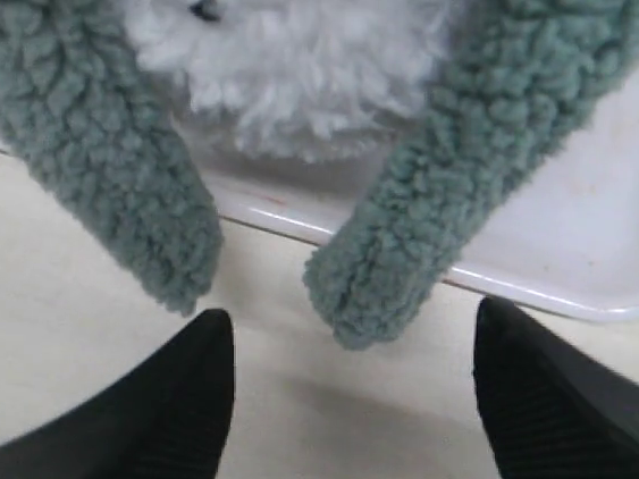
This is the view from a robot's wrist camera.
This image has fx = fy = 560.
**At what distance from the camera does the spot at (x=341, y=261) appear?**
5.0 inches

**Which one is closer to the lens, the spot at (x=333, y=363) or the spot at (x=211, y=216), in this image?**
the spot at (x=211, y=216)

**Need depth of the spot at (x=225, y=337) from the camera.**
4.4 inches

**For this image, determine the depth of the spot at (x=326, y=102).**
4.1 inches

